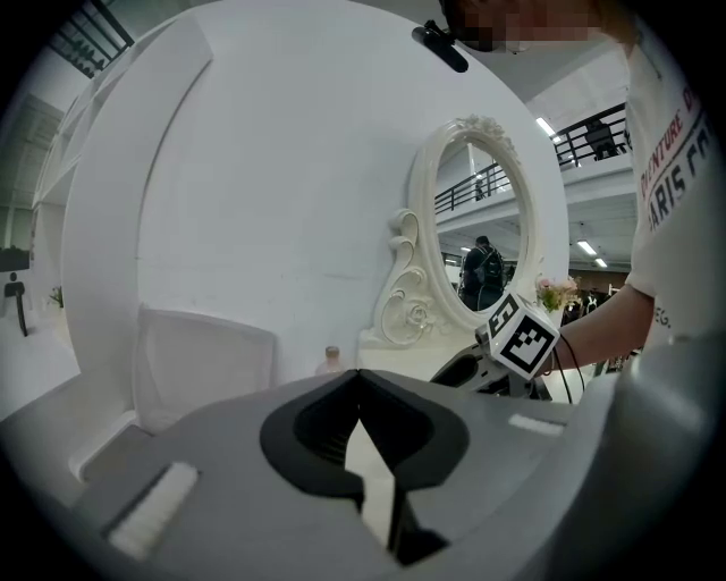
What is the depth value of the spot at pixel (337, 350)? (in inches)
Roughly 14.0 inches from the viewpoint.

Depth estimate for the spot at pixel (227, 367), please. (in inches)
About 12.8 inches.

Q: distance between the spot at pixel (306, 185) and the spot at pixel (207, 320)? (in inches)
16.2 inches or so.

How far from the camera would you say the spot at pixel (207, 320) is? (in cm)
About 33.9 centimeters from the camera.

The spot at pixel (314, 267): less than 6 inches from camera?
nope

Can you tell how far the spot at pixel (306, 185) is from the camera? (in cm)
36.2 centimeters or so.

